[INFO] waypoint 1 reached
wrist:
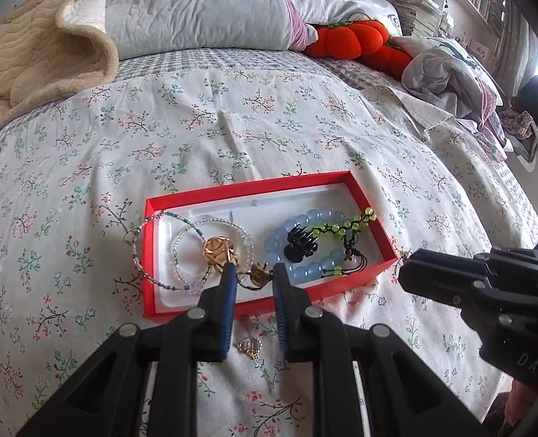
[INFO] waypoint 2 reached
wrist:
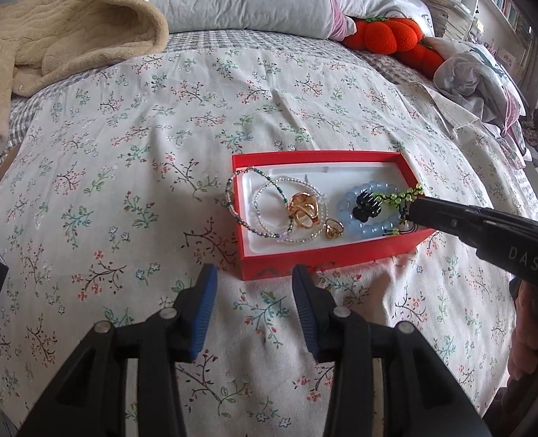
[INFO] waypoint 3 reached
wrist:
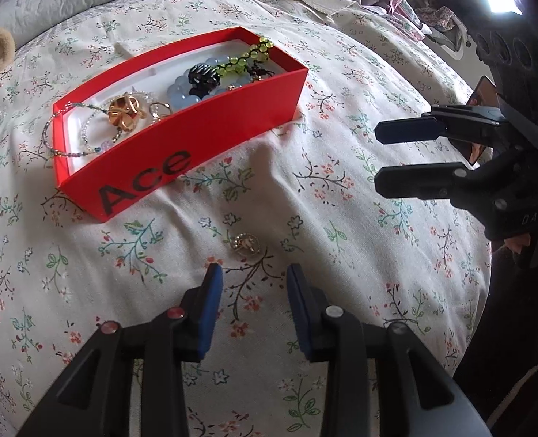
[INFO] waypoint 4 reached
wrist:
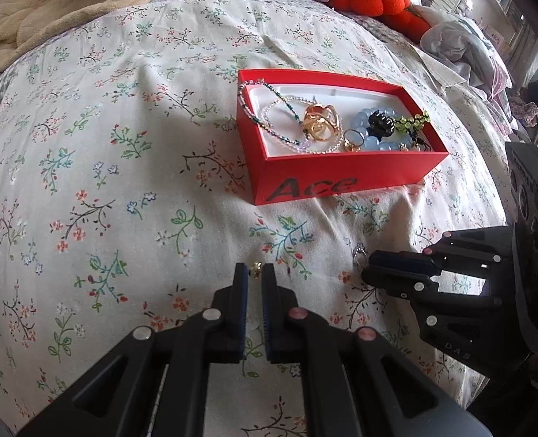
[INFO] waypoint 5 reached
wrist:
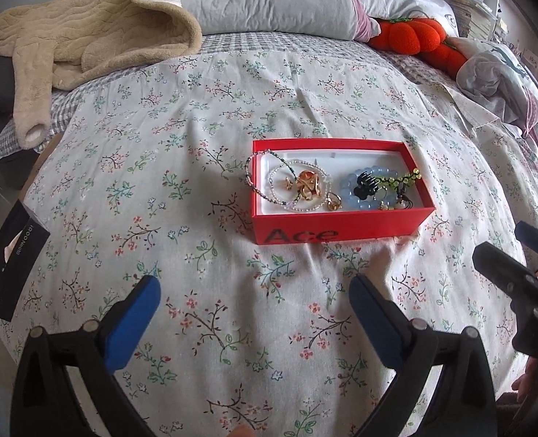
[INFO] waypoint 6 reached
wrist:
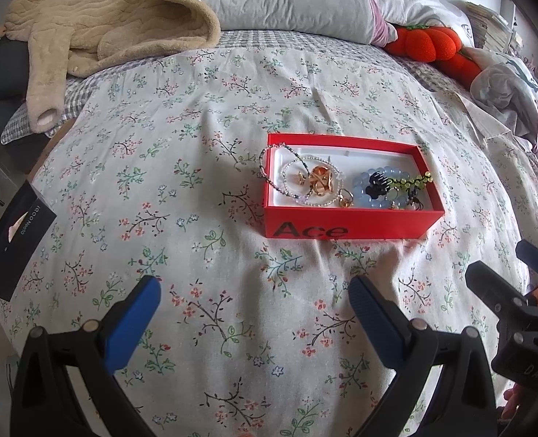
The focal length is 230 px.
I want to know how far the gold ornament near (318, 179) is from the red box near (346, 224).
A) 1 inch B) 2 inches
B
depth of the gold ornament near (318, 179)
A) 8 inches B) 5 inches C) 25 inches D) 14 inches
A
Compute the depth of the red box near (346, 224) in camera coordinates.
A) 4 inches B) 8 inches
B
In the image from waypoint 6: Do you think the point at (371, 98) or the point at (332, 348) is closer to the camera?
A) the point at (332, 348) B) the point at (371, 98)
A
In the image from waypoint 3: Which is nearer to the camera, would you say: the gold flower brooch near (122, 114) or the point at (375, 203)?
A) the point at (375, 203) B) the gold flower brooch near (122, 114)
B
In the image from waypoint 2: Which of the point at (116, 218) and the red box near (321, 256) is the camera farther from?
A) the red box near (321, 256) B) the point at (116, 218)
B
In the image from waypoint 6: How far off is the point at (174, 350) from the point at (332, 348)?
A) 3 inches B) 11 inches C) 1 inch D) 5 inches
D
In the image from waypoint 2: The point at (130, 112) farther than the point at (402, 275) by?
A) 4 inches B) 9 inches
A
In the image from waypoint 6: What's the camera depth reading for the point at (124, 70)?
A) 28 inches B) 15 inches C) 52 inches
B
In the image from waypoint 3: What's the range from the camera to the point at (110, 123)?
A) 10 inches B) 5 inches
B
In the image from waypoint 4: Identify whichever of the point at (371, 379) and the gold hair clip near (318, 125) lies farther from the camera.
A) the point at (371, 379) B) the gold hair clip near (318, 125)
B
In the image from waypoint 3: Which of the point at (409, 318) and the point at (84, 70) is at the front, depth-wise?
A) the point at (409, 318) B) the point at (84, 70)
A
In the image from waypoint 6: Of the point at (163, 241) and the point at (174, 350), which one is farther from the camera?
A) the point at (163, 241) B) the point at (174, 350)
A
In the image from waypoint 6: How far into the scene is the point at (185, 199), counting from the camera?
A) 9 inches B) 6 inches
A
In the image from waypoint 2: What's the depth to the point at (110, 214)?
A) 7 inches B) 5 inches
A
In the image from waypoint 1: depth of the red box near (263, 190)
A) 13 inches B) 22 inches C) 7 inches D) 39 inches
C
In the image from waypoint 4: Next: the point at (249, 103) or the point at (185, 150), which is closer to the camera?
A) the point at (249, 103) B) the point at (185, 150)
A
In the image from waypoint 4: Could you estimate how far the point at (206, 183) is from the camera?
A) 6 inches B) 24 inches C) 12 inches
A
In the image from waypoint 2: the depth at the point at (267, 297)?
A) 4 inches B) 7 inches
B
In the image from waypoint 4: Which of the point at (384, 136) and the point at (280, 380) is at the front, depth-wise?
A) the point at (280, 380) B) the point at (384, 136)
A
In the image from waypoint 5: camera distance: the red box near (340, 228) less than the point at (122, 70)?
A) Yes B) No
A
